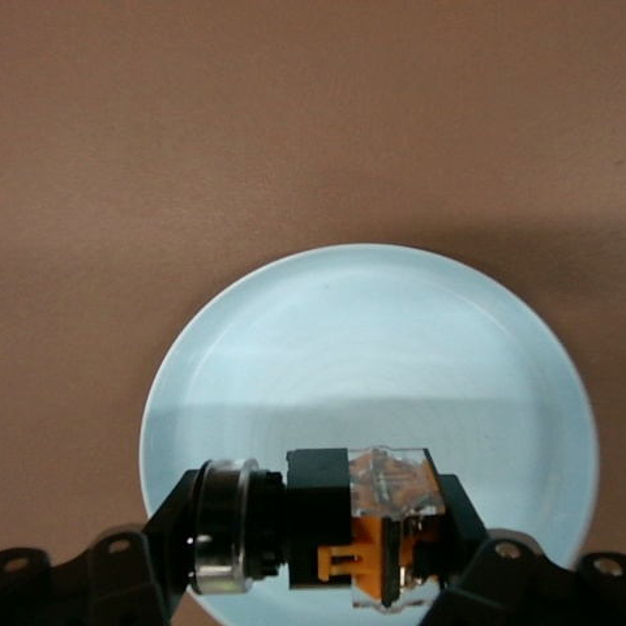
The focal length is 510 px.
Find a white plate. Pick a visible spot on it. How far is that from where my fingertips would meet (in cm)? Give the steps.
Where the fingertips would meet: at (321, 509), depth ≈ 16.4 cm
White plate: at (342, 346), depth ≈ 21.1 cm
Ahead = object depth - fingertip depth = 21.1 - 16.4 = 4.7 cm
Right of the fingertips ≈ 0.6 cm
Down from the fingertips ≈ -5.1 cm
Straight-line distance = sqrt(ahead^2 + right^2 + down^2) = sqrt(4.7^2 + 0.6^2 + (-5.1)^2) = 7.0 cm
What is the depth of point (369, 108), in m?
0.20
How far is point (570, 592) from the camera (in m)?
0.10
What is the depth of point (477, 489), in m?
0.22
